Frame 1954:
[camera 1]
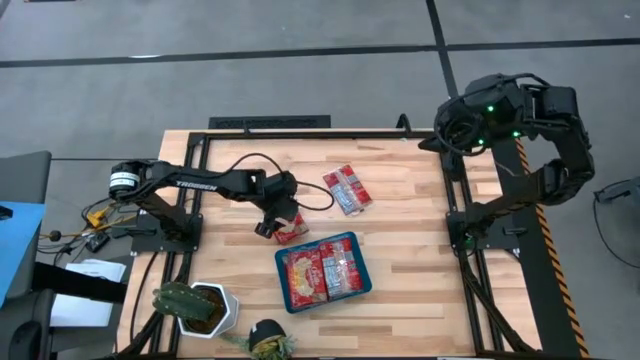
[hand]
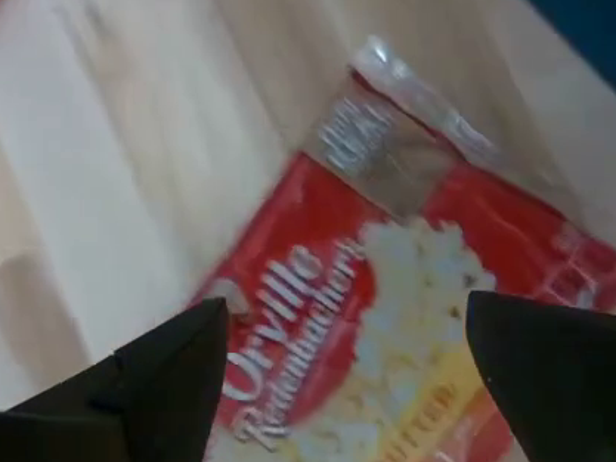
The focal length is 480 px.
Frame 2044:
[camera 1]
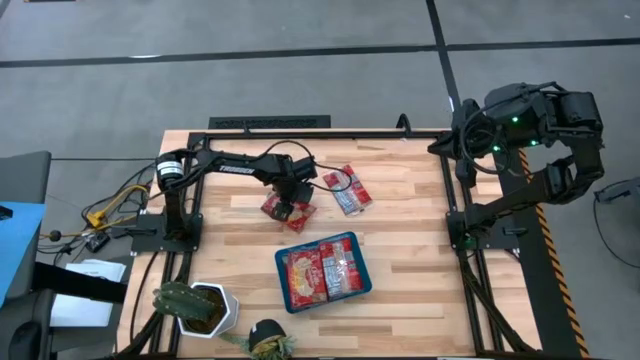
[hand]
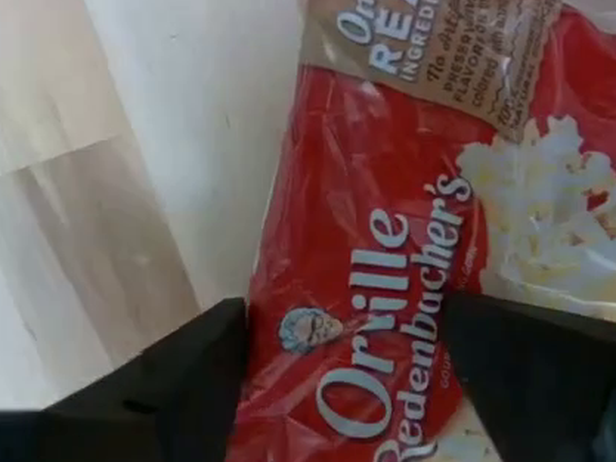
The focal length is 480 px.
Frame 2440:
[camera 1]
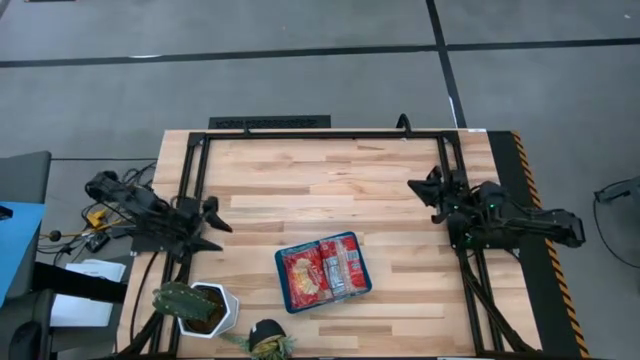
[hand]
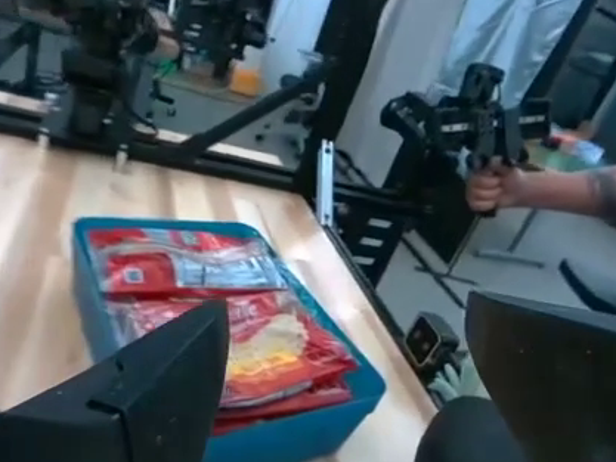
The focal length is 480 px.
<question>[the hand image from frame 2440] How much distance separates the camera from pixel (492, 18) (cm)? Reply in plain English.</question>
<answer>In camera coordinates, pixel (492, 18) has a depth of 254.7 centimeters.</answer>
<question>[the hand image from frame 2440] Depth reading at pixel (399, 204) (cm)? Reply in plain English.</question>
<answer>The camera depth at pixel (399, 204) is 92.0 centimeters.</answer>
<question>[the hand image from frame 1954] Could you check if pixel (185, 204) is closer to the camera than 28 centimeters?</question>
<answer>Yep</answer>
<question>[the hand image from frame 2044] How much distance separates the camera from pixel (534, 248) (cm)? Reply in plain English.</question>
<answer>Pixel (534, 248) is at a depth of 10.0 centimeters.</answer>
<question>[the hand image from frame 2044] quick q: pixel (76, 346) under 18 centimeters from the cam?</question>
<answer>Yep</answer>
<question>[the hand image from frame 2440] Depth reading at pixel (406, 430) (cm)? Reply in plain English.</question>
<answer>From the lens, pixel (406, 430) is about 41.6 centimeters away.</answer>
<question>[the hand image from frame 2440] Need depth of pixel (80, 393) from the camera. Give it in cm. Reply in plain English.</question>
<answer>Looking through the camera, pixel (80, 393) is about 6.7 centimeters away.</answer>
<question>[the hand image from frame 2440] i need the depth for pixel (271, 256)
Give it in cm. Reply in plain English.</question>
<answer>The camera sees pixel (271, 256) at a depth of 46.5 centimeters.</answer>
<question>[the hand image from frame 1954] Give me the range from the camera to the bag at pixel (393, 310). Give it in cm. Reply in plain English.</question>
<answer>The estimated depth of the bag at pixel (393, 310) from the camera is 13.0 centimeters.</answer>
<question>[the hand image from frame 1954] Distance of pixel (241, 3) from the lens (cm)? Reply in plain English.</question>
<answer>The depth of pixel (241, 3) is 14.8 centimeters.</answer>
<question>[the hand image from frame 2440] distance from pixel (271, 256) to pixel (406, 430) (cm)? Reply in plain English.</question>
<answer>The estimated distance from pixel (406, 430) to pixel (271, 256) is 19.9 centimeters.</answer>
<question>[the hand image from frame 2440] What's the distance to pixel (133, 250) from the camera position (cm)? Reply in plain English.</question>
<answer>The distance from the camera to pixel (133, 250) is 39.2 centimeters.</answer>
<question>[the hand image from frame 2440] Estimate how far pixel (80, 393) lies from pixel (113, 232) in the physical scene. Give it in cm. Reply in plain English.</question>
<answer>The distance from pixel (113, 232) to pixel (80, 393) is 37.5 centimeters.</answer>
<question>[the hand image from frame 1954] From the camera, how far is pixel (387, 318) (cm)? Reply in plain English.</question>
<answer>Pixel (387, 318) appears at a camera distance of 13.0 centimeters.</answer>
